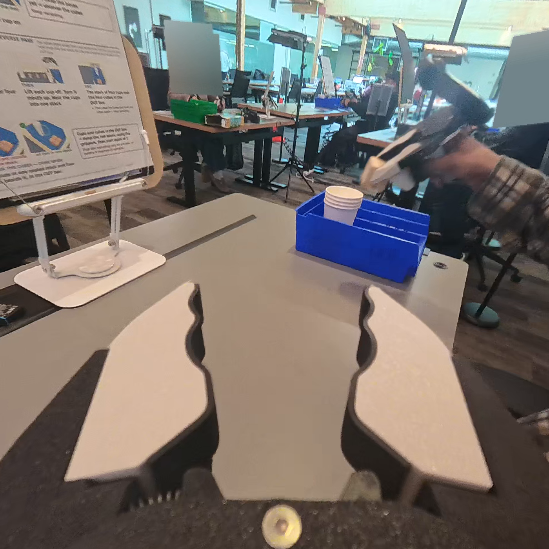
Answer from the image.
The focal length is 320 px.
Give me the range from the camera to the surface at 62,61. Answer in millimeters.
About 491 mm from the camera.
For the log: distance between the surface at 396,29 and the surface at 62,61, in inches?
I get 84.3 in.
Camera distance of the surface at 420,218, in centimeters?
Roughly 81.0 cm from the viewpoint.
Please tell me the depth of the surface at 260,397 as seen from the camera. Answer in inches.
That's 15.8 in.
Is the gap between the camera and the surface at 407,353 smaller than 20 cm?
yes
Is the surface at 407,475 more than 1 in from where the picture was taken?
yes
